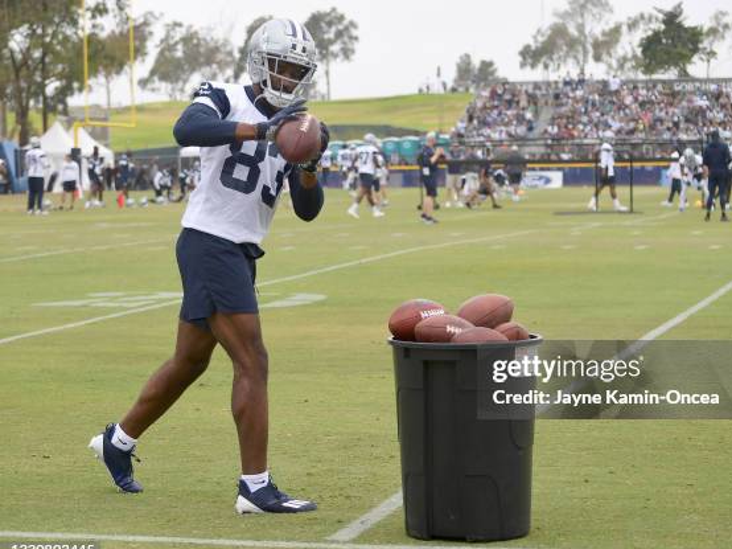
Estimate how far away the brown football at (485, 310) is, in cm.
652.7
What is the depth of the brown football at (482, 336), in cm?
609.0
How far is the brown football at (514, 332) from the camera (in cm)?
625.8
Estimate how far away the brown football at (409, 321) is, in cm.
627.3
